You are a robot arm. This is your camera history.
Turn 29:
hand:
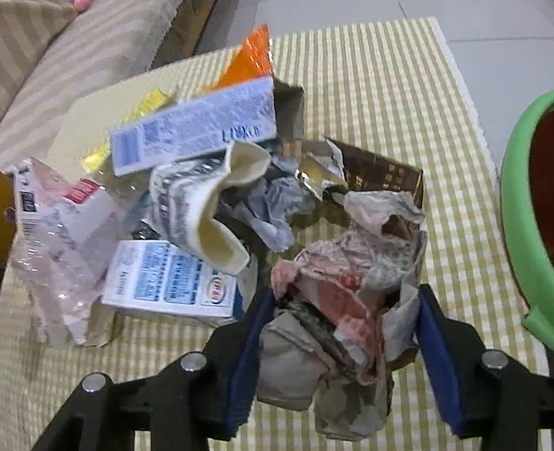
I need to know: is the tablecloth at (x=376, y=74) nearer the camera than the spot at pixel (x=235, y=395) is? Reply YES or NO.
NO.
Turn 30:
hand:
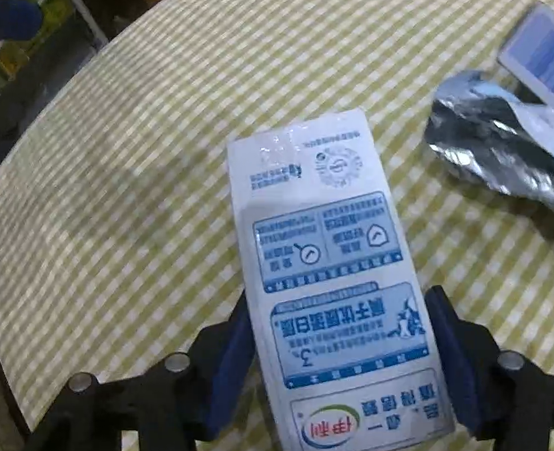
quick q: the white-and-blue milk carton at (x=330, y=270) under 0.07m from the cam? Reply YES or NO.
NO.
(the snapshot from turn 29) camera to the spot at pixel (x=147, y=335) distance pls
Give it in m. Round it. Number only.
0.25
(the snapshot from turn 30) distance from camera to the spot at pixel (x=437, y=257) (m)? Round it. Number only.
0.13
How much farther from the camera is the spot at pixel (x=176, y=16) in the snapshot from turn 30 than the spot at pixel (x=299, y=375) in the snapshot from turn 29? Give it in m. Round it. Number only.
0.13
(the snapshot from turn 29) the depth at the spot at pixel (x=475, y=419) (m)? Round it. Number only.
0.06
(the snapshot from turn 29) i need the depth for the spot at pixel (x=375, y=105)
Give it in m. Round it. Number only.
0.29
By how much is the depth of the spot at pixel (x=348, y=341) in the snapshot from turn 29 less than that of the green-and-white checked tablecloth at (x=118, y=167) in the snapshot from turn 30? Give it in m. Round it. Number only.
0.10
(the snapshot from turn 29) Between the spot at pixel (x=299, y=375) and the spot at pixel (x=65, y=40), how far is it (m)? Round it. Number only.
1.31
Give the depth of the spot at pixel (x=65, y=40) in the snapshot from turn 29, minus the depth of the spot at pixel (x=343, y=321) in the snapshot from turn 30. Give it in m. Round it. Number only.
0.84
